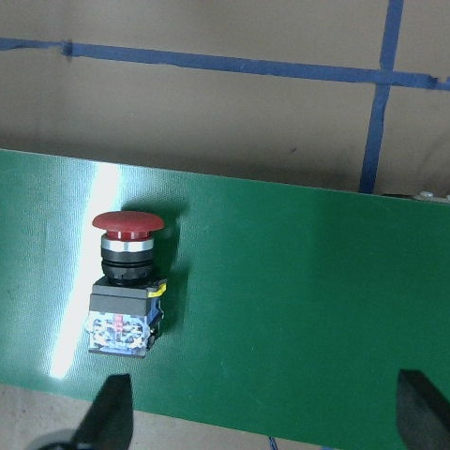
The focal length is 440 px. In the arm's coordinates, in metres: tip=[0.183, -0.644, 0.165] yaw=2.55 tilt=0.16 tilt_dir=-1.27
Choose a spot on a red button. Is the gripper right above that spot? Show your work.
Red button: pixel (125, 225)
Spot straight below the gripper: (271, 320)
Gap right in the image ≈ -0.076 m
Gap up in the image ≈ 0.058 m
Image right, in the arm's axes = (cos(yaw), sin(yaw)) = (cos(2.55), sin(2.55)) = (-0.830, 0.558)
Image up, in the arm's axes = (-sin(yaw), cos(yaw)) = (-0.558, -0.830)
Move = gap right * image right + gap up * image up = -0.076 * (-0.830, 0.558) + 0.058 * (-0.558, -0.830) = (0.031, -0.091) m
Target = tip + move = (0.183, -0.644) + (0.031, -0.091) = (0.214, -0.735) m
Length of the move = sqrt(0.031^2 + (-0.091)^2) = 0.096 m
Lined up (within 0.02 m)? 0.096 >= 0.02, so no
